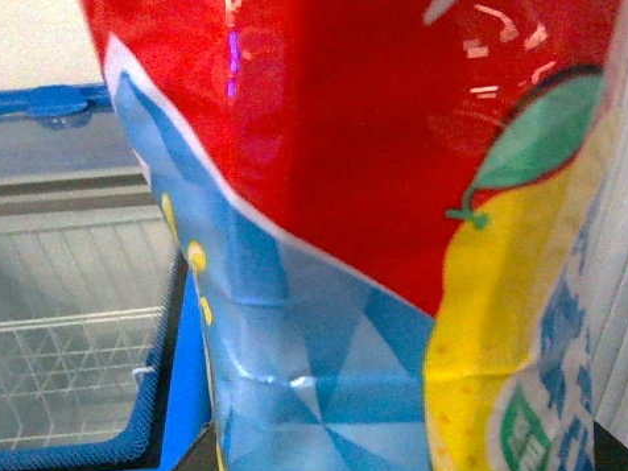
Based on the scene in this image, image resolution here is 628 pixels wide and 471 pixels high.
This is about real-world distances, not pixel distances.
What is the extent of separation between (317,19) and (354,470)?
4.7 cm

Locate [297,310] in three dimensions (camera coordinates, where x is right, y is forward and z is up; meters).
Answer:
(-0.002, 0.056, -0.008)

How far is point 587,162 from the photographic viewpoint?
55 millimetres

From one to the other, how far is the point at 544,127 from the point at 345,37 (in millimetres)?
22

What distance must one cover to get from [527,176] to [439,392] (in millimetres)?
25

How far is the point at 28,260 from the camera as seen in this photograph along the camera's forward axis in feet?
2.48

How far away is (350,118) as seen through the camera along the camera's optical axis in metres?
0.05

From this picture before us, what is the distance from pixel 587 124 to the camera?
5.4cm

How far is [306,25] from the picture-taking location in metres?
0.05

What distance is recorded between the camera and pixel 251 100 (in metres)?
0.05

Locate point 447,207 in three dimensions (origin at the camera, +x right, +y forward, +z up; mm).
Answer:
(14, 54, 3)

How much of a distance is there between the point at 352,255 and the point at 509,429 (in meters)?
0.03

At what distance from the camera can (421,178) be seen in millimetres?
53

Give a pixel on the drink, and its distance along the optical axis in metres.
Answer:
(360,124), 0.052 metres

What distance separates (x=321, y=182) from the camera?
0.175ft
